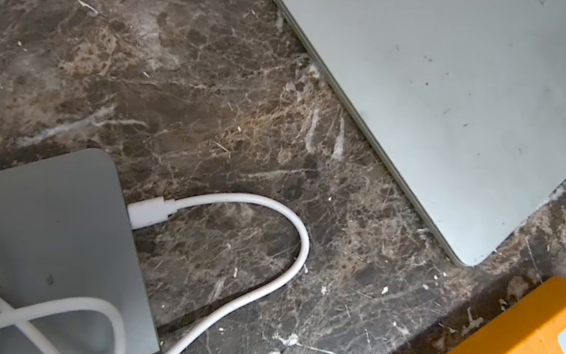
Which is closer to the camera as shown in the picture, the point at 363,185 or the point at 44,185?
the point at 44,185

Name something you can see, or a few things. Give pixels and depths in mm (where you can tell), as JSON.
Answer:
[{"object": "grey laptop", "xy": [29, 206], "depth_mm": 186}, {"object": "white cable", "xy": [148, 212]}]

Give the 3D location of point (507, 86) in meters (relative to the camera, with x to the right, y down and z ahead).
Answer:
(0.131, -0.050, 0.258)

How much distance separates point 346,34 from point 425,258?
0.408 ft

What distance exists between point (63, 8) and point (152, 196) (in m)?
0.103

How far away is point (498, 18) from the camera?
26.4 centimetres

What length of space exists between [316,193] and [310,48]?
0.245 ft

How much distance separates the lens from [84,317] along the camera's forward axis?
0.185 metres

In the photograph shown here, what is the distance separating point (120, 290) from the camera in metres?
0.191

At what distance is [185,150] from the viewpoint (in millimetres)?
220

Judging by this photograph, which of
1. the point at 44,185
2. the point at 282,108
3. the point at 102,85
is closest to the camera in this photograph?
the point at 44,185

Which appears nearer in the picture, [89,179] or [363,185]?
[89,179]

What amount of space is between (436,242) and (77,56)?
21.5cm

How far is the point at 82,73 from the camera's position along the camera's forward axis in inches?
8.40

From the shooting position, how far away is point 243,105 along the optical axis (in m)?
0.231

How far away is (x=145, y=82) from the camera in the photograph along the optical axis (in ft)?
0.724

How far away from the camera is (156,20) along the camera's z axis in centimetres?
22.7

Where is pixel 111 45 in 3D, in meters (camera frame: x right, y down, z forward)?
(-0.091, -0.065, 0.219)
